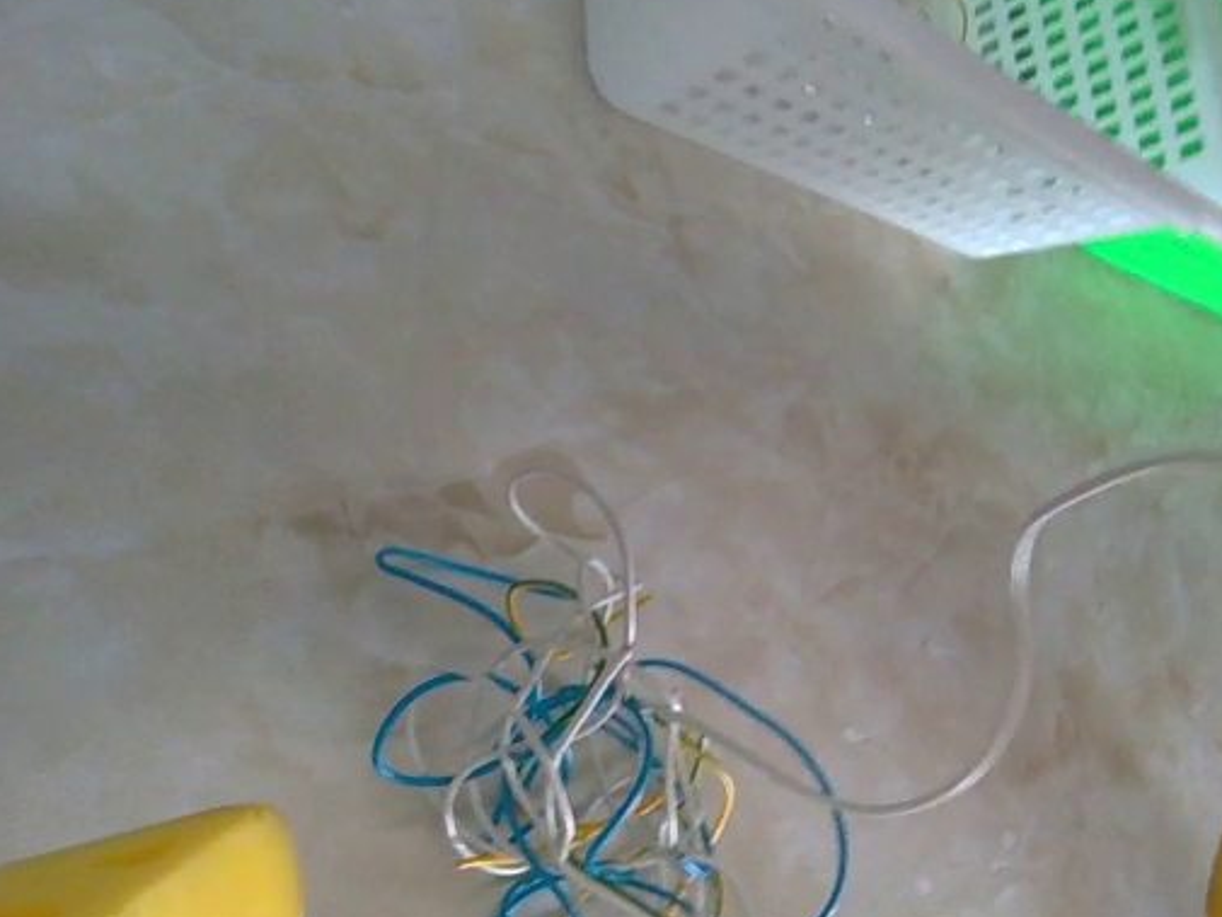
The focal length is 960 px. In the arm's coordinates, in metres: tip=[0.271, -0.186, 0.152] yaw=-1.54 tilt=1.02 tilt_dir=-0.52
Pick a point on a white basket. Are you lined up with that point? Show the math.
White basket: at (775, 44)
Where the gripper would land if lowered vertically: (307, 859)
Gap right in the image: about 0.057 m
Gap up in the image: about 0.193 m
Image right, in the arm's axes = (cos(yaw), sin(yaw)) = (cos(-1.54), sin(-1.54)) = (0.031, -1.000)
Image up, in the arm's axes = (-sin(yaw), cos(yaw)) = (1.000, 0.031)
Move = gap right * image right + gap up * image up = 0.057 * (0.031, -1.000) + 0.193 * (1.000, 0.031) = (0.195, -0.051) m
Goal = tip + move = (0.271, -0.186) + (0.195, -0.051) = (0.466, -0.237) m
Distance to move = sqrt(0.195^2 + (-0.051)^2) = 0.202 m
Lined up (within 0.02 m)? 0.202 >= 0.02, so no
